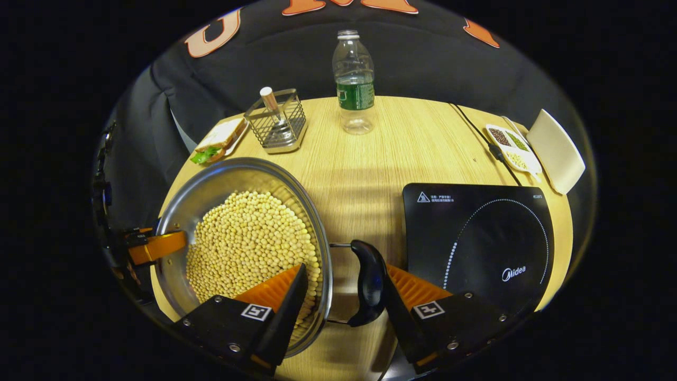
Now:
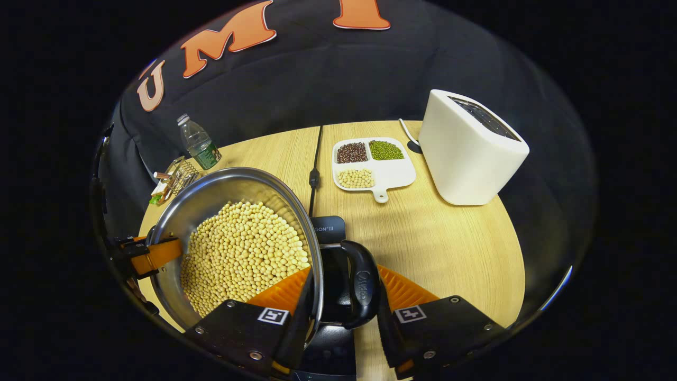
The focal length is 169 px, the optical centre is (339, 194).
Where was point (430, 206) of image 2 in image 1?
hidden
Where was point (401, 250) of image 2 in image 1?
hidden
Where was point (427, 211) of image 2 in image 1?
hidden
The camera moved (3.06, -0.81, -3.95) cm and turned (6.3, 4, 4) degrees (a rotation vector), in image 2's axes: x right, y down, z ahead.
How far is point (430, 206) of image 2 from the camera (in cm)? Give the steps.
In image 1: hidden, so can't triangulate
Depth by eye ≈ 26.5 cm
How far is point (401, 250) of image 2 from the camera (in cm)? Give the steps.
In image 1: hidden, so can't triangulate
Depth by eye ≈ 22.8 cm
